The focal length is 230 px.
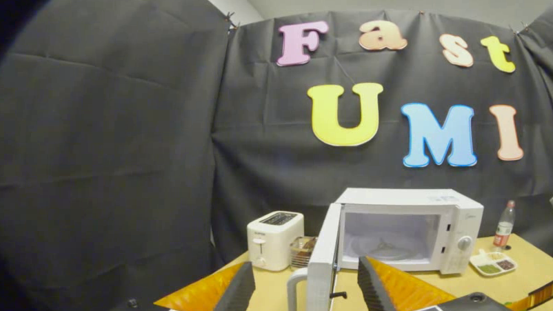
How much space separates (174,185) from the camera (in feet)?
2.894

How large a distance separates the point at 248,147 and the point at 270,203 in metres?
0.329

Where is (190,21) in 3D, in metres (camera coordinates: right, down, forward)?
(-0.482, -0.801, 0.905)

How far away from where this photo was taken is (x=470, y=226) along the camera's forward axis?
1.302 feet

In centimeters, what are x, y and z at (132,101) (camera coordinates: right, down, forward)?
(-56.8, -23.9, 70.3)

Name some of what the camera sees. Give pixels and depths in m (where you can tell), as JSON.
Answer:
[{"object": "plastic bottle", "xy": [505, 225]}, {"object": "small glass holder", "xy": [302, 250]}, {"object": "white microwave", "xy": [412, 229]}, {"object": "white toaster", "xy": [274, 240], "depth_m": 0.629}]

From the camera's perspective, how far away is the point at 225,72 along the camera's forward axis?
115.5 centimetres

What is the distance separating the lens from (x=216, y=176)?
1.128m

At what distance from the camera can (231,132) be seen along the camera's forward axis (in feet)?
3.654

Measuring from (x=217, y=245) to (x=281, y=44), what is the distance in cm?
133.0

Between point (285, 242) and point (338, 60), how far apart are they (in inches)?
38.25

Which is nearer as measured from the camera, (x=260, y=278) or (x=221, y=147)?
(x=260, y=278)

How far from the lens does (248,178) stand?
1093 millimetres

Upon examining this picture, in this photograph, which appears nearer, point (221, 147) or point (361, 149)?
point (361, 149)

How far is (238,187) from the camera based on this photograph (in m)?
1.106

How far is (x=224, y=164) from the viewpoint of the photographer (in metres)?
1.124

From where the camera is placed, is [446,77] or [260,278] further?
[446,77]

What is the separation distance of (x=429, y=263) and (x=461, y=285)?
0.483 ft
